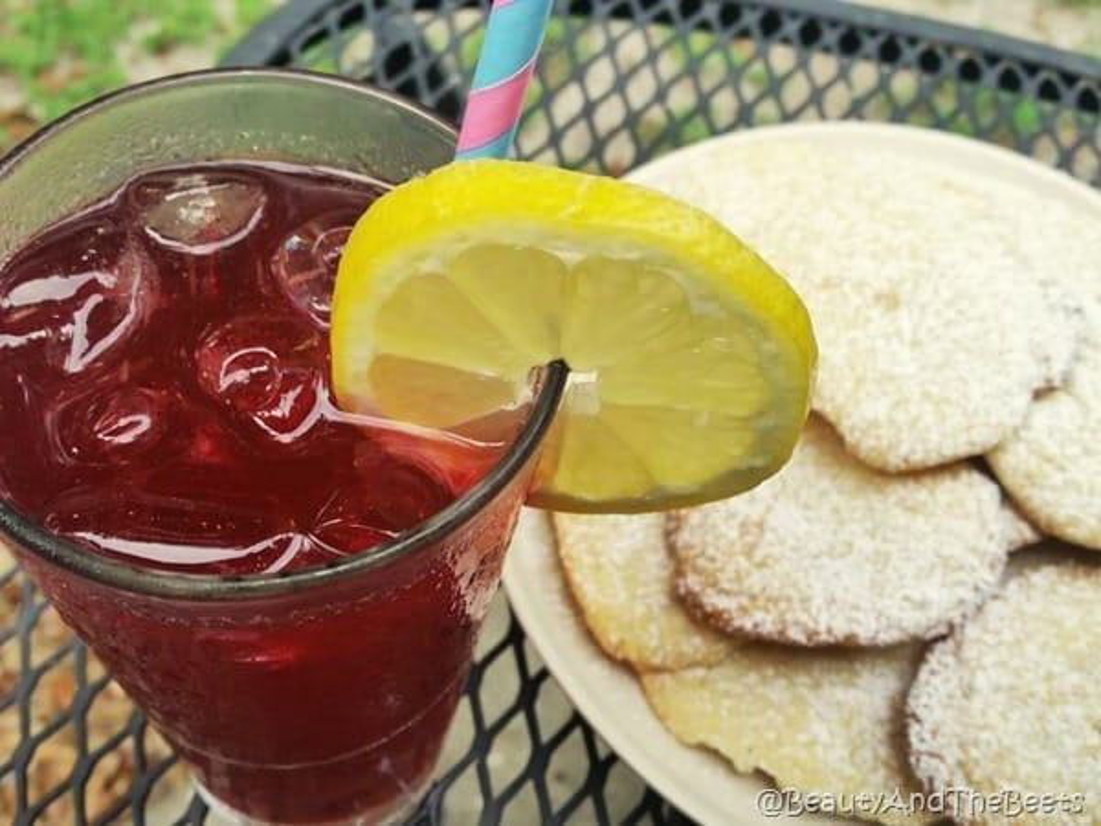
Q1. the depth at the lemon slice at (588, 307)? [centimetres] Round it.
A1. approximately 27 centimetres

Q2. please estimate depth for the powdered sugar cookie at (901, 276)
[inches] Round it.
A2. approximately 14 inches

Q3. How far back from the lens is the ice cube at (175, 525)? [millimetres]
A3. approximately 280 millimetres

